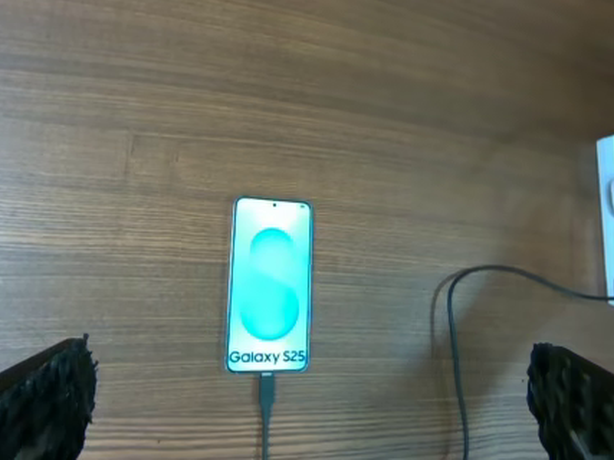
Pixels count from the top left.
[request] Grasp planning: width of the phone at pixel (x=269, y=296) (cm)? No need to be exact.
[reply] About 7 cm across.
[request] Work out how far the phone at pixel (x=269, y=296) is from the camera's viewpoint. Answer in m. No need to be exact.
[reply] Somewhere near 0.40 m.
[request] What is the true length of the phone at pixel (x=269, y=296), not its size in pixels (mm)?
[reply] I'd guess 144 mm.
